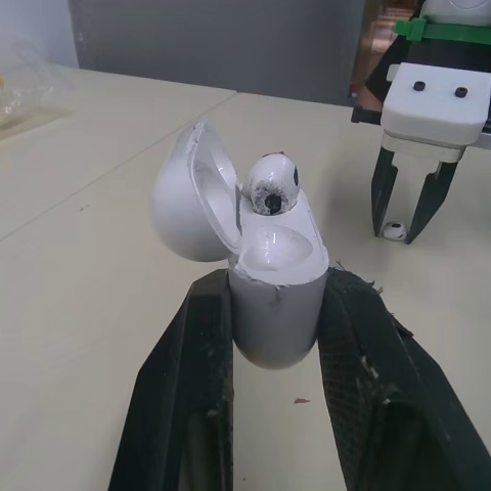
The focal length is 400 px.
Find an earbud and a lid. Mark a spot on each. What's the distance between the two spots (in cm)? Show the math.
Earbud: pixel (271, 186), depth: about 8.7 cm
Lid: pixel (195, 194), depth: about 7.6 cm
Gap across the image: about 1.5 cm
Depth gap = 8.7 - 7.6 = 1.1 cm
Distance = sqrt(gap across the image^2 + depth gap^2) = sqrt(1.5^2 + 1.1^2) = 1.9 cm
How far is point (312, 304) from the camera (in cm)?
7.9
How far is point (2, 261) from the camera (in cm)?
26.4
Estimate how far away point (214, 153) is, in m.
0.09
